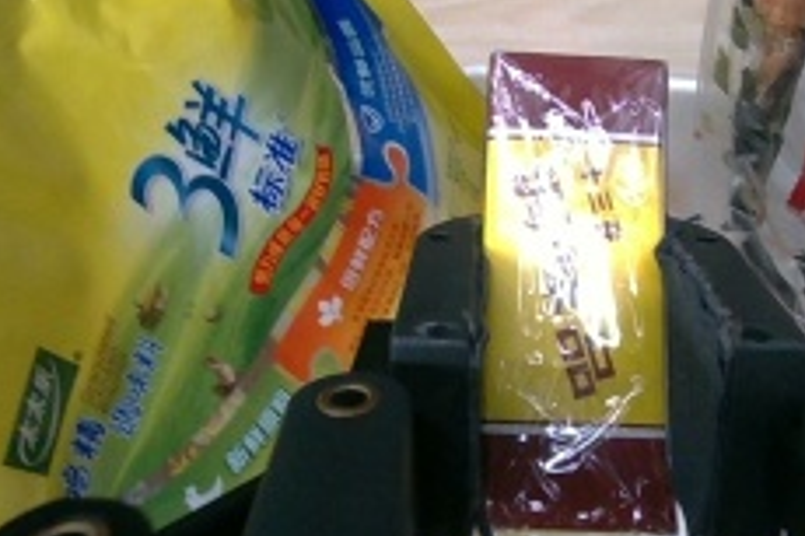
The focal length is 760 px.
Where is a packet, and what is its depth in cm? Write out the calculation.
Position in the image: (575, 148)
Edges: (579, 57), (579, 530)
Size in the image = 530 - 57 = 473 px
Physical size ≈ 6.8 cm
Depth = focal length * physical size / size in the image = 760 * 6.8 / 473 = 10.9 cm
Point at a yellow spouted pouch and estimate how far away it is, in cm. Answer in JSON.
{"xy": [176, 145], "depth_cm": 12.9}
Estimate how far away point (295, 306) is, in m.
0.154
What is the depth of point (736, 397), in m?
0.075
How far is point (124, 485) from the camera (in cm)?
12.7
